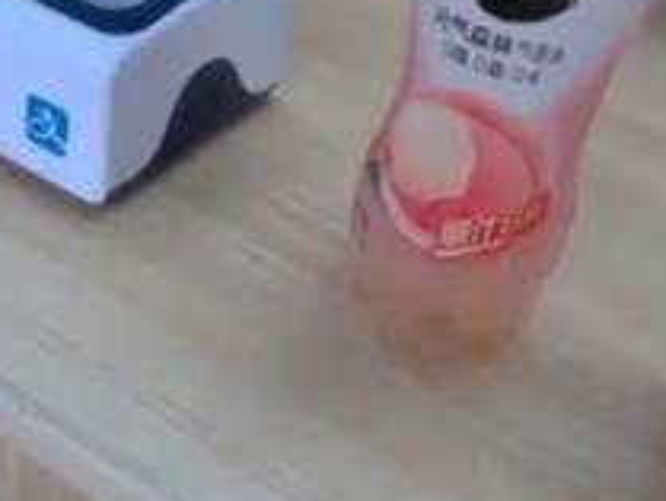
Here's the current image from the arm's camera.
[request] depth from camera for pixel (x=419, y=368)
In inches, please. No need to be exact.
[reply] About 13in
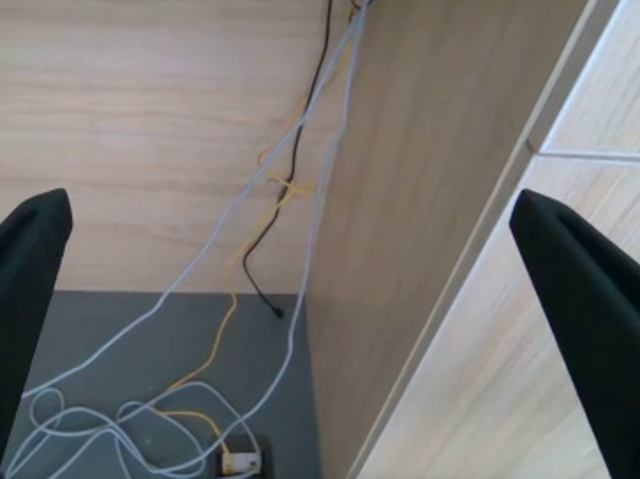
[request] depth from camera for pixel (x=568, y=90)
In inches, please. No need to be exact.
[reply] About 16in
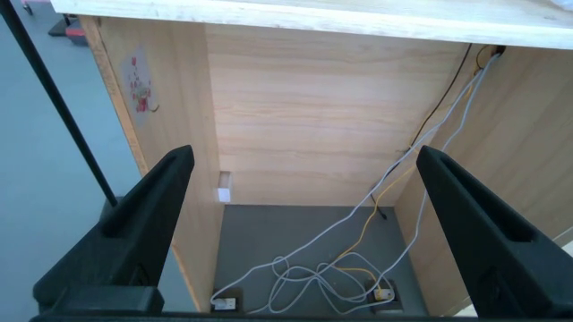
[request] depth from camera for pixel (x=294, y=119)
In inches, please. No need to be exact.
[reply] About 38in
